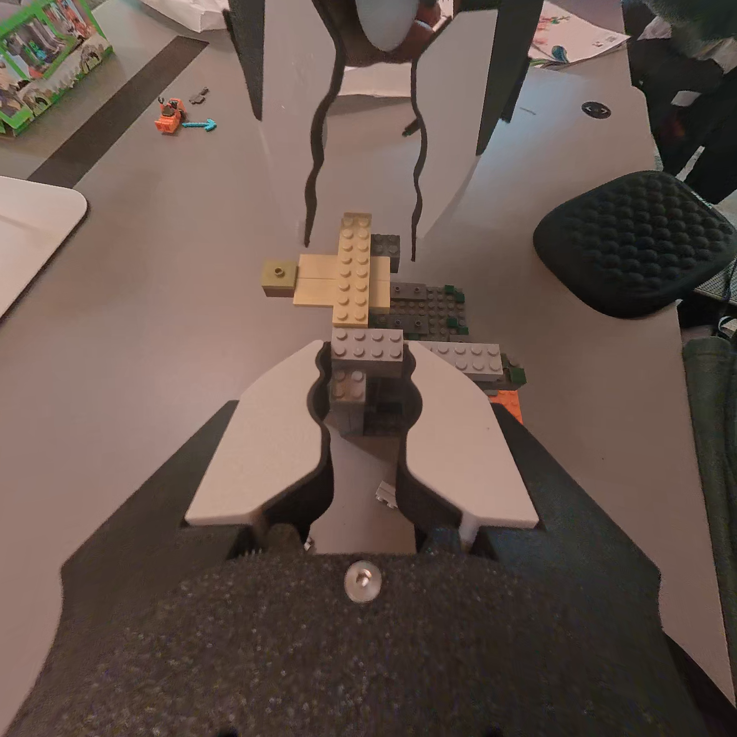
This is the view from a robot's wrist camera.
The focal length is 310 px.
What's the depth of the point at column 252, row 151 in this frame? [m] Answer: 0.328 meters
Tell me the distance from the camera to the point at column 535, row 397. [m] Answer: 0.230 meters
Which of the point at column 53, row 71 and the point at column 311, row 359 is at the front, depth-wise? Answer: the point at column 311, row 359
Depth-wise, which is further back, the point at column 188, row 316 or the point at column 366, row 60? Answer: the point at column 188, row 316
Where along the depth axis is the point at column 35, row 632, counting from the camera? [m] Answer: 0.166 meters
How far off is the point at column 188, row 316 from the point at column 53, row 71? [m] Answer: 0.352 meters
